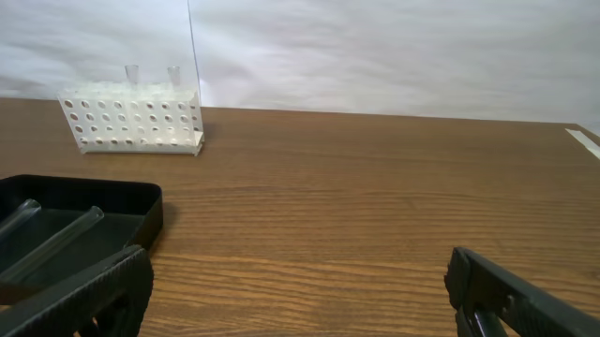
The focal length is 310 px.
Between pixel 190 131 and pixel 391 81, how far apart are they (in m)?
0.38

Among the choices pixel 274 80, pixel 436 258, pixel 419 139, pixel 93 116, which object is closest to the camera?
pixel 436 258

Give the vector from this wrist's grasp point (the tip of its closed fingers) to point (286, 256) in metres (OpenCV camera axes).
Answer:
(-0.013, 0.057, 0.215)

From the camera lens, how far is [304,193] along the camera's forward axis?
404 mm

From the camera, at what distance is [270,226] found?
352 millimetres

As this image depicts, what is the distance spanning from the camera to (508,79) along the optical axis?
0.58 metres

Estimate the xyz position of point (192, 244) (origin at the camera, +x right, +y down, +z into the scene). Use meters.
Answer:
(-0.112, 0.078, 0.323)

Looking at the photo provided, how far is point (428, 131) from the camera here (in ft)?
1.88

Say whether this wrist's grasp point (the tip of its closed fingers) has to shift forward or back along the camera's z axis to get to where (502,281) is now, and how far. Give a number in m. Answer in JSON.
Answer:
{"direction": "back", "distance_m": 0.025}

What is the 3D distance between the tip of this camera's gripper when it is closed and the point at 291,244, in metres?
0.23

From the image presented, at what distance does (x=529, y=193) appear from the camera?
16.65 inches

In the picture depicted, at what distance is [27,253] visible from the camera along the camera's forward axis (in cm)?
30.3

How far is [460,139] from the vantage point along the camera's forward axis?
1.815 ft

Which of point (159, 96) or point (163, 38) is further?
point (163, 38)

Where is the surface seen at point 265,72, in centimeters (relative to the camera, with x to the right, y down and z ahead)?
(-6.2, -18.9, 58.5)

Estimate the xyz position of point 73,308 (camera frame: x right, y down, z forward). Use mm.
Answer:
(-49, 30, 67)

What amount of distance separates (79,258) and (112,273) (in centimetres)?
28.3

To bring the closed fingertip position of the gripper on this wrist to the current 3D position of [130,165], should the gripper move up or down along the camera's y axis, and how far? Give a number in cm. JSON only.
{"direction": "up", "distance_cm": 4.0}

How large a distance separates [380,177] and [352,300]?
0.21m

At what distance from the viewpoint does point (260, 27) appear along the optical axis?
1.773 feet

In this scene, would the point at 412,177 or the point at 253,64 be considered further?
the point at 253,64

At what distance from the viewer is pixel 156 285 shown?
0.28 m

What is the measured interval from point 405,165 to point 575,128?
1.383 ft

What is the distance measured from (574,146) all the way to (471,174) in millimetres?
257

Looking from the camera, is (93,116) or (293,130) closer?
(93,116)

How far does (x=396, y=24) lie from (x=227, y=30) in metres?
0.30

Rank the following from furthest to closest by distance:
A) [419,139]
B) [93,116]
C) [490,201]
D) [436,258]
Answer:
[419,139] → [93,116] → [490,201] → [436,258]
